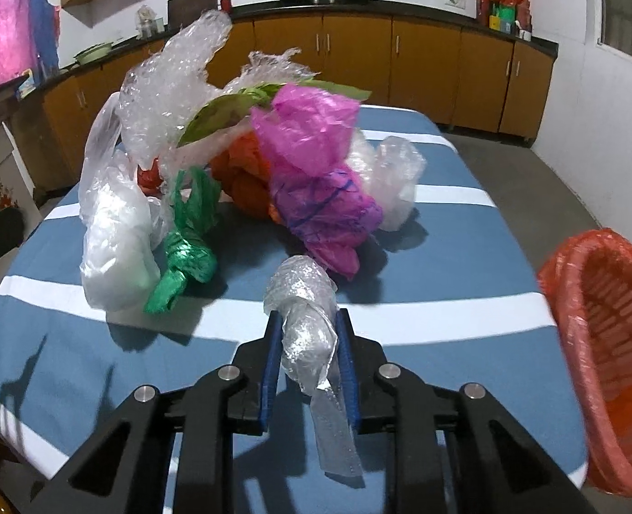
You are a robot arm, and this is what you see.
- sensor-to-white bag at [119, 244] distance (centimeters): 12.5
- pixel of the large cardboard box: No large cardboard box visible.
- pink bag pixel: [315, 166]
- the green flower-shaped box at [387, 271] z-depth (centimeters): No green flower-shaped box in view.
